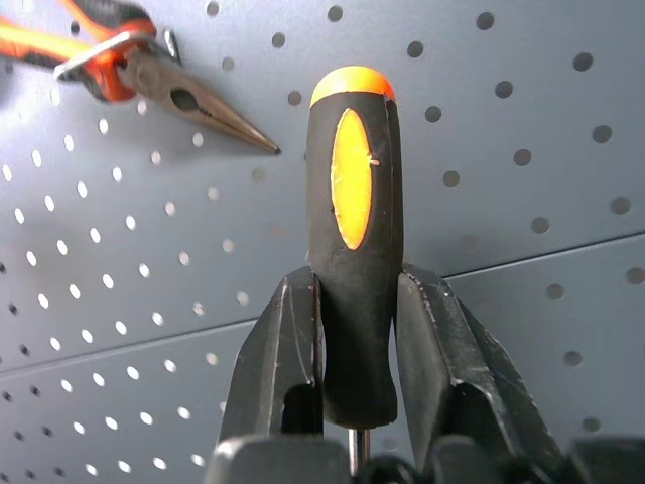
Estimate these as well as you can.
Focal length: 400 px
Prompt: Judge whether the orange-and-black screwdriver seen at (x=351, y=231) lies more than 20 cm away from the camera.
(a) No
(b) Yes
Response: (a) No

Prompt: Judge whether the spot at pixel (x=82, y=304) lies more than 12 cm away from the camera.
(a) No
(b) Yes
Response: (b) Yes

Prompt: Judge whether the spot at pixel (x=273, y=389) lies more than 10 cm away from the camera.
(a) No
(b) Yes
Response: (a) No

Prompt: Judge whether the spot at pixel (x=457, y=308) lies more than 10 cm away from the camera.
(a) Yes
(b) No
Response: (b) No

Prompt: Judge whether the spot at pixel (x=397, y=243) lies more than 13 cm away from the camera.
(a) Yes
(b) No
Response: (b) No

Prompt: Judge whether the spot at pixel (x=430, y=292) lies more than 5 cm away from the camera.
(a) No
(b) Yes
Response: (b) Yes

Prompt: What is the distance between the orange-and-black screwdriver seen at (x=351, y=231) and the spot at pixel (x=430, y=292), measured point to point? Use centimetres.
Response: 2.2 cm

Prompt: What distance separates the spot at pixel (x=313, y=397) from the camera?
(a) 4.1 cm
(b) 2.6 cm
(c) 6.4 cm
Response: (c) 6.4 cm

